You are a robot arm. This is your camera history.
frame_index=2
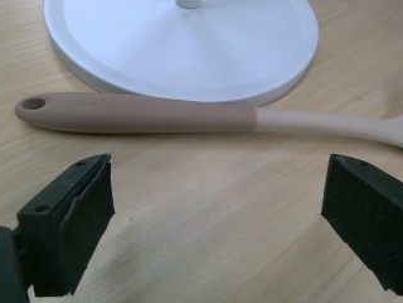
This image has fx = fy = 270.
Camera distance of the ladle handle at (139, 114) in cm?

Somewhere near 14.8 cm.

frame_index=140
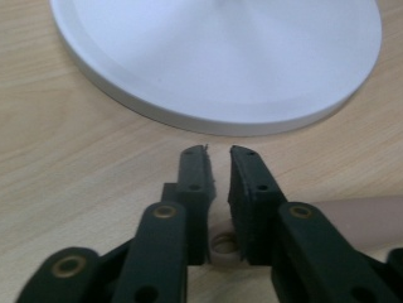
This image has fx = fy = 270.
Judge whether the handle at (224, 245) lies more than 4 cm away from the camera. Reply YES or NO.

YES.

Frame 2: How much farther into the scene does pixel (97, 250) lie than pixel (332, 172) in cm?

Pixel (97, 250) is 3.0 cm farther back.

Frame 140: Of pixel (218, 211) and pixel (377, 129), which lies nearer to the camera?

It's pixel (218, 211).

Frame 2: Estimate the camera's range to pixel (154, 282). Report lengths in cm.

Roughly 12.0 cm.

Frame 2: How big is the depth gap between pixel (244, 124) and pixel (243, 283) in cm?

About 3.3 cm further away.

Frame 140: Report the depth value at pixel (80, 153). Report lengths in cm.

12.7 cm from the camera.

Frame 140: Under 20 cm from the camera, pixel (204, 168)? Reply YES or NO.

YES.

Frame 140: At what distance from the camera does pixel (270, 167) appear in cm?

It's 13.8 cm away.

